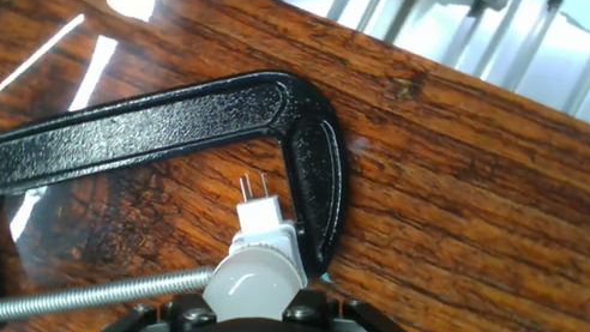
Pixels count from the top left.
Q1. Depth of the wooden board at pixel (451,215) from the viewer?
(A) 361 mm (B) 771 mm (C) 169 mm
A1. A

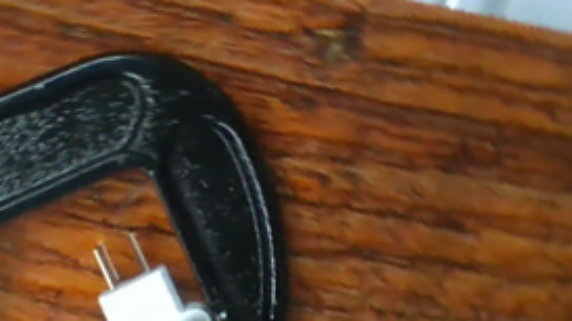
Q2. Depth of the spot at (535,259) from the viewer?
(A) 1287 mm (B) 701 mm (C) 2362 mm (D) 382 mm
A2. D

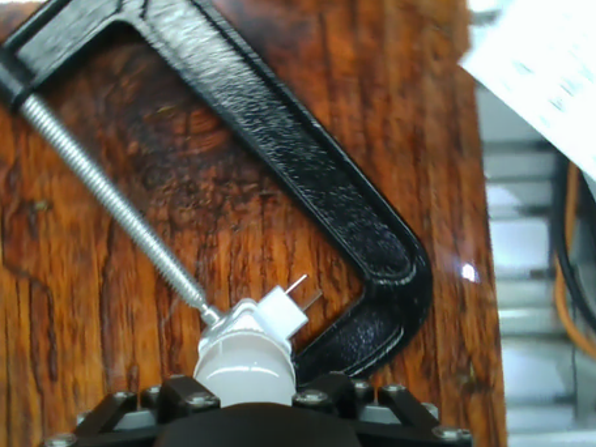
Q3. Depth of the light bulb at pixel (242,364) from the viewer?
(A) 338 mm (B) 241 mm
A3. B

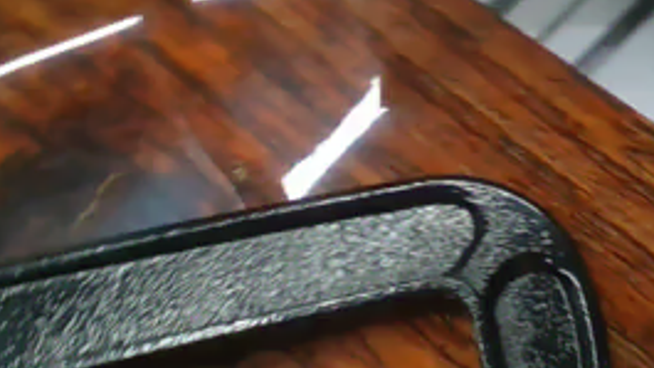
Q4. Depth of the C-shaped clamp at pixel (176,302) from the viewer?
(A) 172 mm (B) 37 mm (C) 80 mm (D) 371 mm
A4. D

